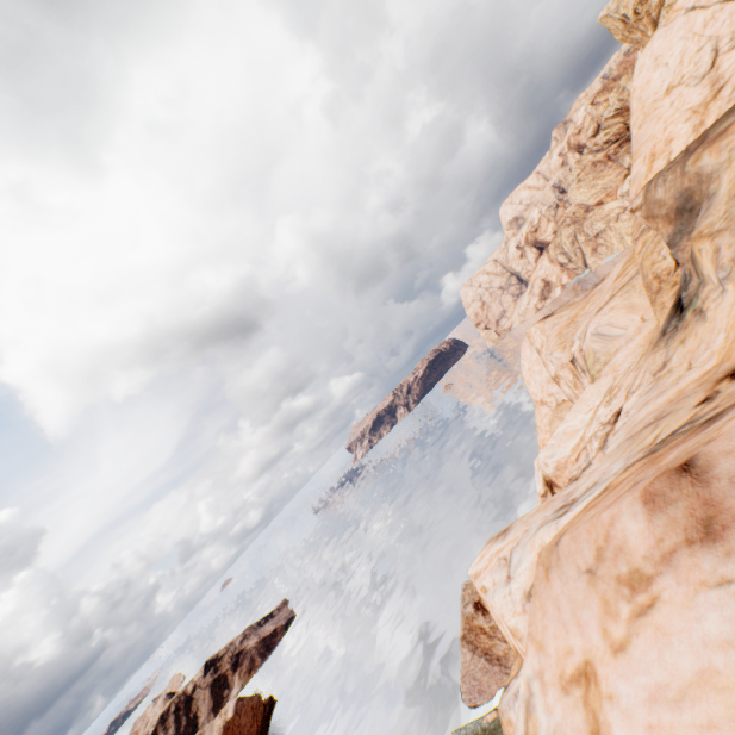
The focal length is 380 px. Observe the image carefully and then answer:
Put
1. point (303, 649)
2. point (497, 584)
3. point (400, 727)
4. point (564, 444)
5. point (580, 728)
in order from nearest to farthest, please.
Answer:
point (580, 728) → point (497, 584) → point (564, 444) → point (400, 727) → point (303, 649)

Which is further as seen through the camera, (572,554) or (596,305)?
(596,305)

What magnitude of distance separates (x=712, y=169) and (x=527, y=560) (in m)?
12.4

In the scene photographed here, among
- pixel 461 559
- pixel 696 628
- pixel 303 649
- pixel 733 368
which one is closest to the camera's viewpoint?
pixel 696 628

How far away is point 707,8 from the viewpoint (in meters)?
18.0

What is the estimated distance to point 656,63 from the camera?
20004mm

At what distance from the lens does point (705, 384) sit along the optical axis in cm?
806

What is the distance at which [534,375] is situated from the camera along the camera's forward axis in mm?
34384

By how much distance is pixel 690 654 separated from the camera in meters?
2.61

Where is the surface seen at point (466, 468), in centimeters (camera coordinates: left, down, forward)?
(-2070, 2104, 7921)

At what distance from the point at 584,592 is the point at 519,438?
71.0 meters

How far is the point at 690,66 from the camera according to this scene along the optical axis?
18409 mm

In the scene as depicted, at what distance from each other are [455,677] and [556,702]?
44771 mm

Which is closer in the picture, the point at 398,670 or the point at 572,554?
the point at 572,554

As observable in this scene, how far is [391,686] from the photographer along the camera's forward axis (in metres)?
44.9

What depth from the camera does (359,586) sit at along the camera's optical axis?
252ft

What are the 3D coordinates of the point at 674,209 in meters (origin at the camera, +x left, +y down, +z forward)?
(-10.17, -5.23, 12.61)

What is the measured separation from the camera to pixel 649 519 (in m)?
3.53

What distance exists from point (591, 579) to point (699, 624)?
130 centimetres

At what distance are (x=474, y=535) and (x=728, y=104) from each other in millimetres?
53481

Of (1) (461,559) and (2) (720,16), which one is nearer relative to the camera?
(2) (720,16)

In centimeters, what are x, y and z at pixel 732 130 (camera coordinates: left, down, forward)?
(-1049, -681, 1098)

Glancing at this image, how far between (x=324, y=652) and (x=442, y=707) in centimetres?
3736
